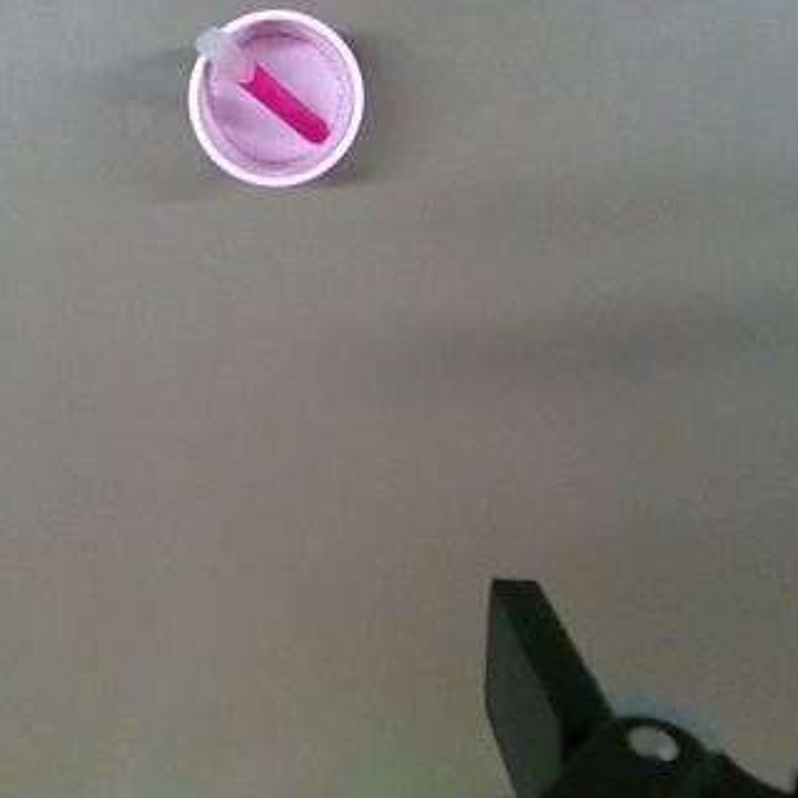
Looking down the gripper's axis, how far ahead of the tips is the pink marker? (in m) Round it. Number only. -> 0.33
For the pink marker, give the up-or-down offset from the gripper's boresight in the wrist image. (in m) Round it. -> 0.15 up
